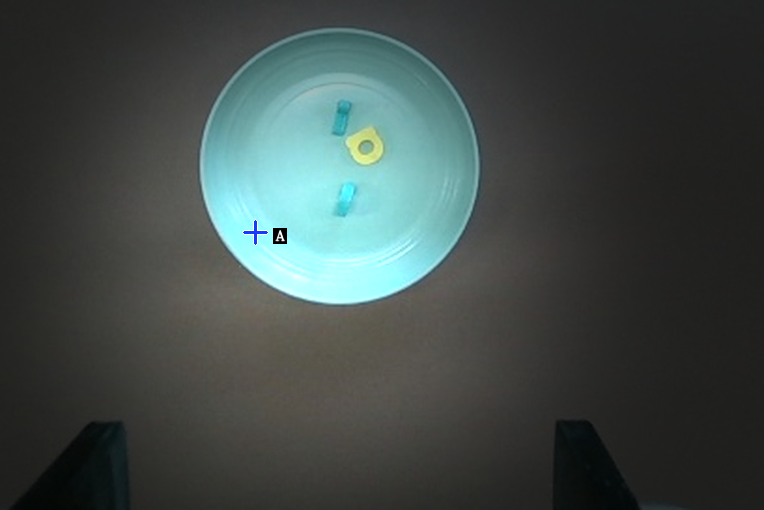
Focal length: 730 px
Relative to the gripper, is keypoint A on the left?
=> Yes
